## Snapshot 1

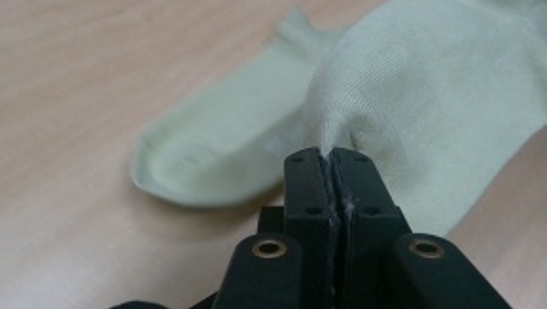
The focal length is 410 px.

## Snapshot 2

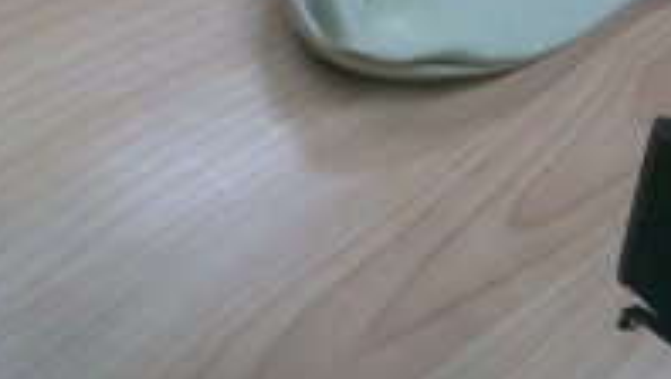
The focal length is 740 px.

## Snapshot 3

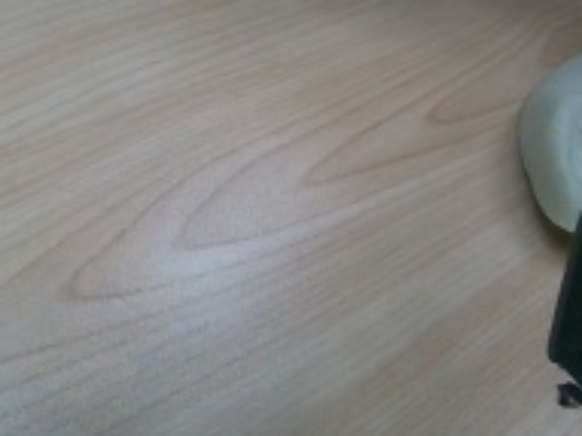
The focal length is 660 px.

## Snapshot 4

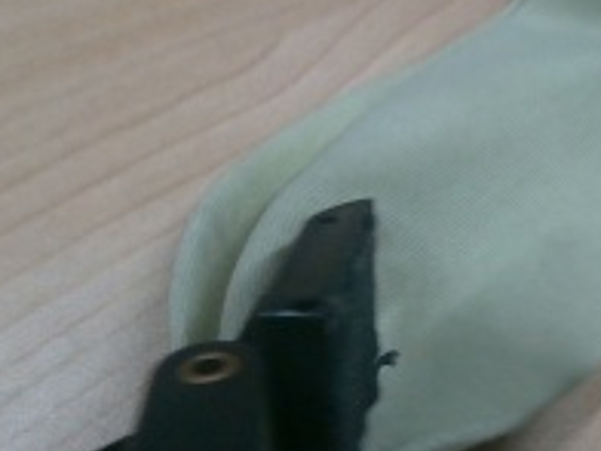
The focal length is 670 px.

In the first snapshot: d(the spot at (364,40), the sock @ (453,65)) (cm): 4
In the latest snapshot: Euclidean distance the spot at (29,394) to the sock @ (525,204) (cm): 9
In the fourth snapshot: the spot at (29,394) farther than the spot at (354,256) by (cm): 3
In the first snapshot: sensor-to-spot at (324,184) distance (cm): 9
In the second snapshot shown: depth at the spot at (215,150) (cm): 17
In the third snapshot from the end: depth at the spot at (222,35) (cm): 19
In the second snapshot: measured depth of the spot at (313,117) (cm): 18
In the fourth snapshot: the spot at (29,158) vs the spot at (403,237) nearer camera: spot at (403,237)
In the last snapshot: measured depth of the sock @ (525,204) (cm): 12
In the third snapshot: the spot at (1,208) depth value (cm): 14
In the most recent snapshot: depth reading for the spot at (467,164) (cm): 12
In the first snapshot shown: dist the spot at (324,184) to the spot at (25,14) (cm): 27
